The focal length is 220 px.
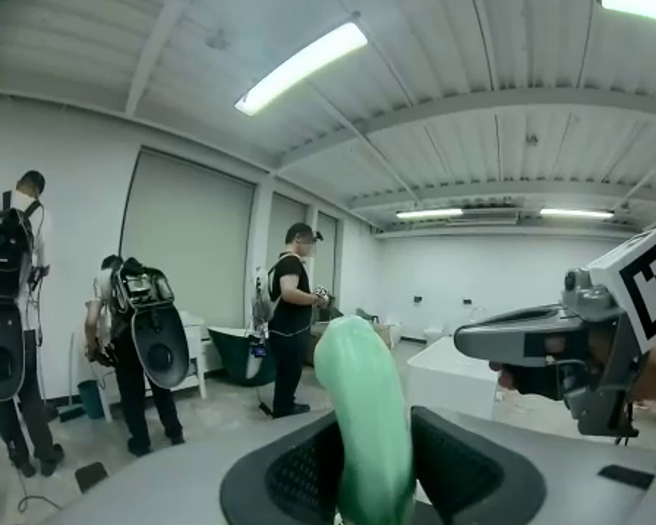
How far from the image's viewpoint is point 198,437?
1.309 metres

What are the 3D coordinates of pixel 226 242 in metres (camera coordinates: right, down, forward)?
(-1.370, -0.297, 3.002)

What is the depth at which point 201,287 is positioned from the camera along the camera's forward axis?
271.5cm

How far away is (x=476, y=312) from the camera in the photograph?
12.354ft

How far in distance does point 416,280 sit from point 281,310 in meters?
4.037

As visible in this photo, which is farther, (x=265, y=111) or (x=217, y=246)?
(x=217, y=246)

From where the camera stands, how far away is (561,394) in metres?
0.098

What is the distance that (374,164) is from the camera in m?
3.061

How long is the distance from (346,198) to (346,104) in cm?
233.1

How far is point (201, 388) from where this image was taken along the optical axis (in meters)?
1.949

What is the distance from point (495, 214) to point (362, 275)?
10.021 ft

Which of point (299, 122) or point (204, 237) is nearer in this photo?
point (299, 122)

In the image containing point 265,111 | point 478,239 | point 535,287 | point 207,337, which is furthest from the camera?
point 478,239

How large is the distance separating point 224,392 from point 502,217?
199.39 inches

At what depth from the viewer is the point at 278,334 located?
4.981 ft

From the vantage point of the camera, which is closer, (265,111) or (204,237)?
(265,111)

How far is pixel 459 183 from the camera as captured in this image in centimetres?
307.7

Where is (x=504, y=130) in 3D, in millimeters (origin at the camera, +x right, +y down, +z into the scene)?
(1748, -1511, 1755)

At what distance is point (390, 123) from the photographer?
1999mm

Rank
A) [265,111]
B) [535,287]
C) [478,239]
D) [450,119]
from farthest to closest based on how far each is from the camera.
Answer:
[478,239], [535,287], [265,111], [450,119]

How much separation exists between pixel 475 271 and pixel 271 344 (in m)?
4.275

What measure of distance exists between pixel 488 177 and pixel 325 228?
299.3 cm

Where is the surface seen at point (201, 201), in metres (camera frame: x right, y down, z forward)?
(-1.613, -0.803, 2.756)
